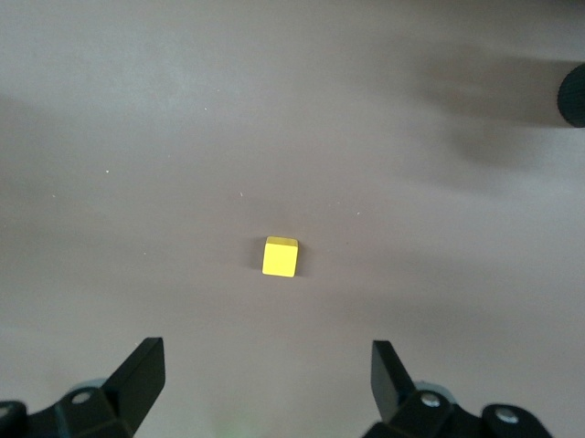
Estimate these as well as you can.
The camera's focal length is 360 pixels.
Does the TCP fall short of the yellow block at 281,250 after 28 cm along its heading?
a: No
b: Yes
b
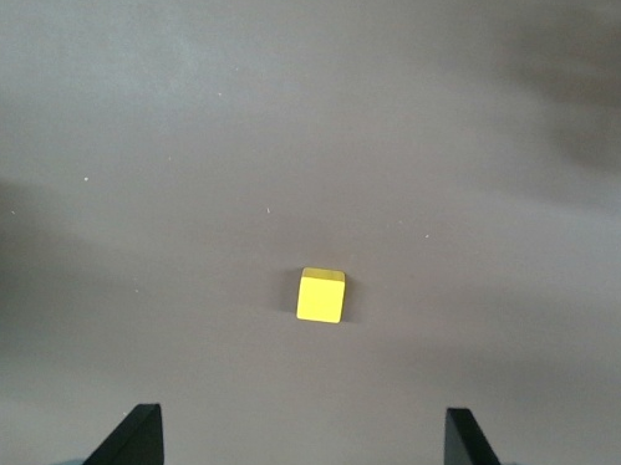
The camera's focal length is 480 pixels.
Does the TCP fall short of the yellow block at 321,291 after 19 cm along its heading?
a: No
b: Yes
b
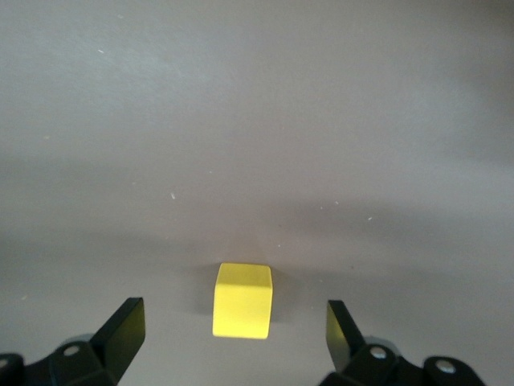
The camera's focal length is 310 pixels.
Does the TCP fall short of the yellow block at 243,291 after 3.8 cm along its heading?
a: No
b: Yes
b
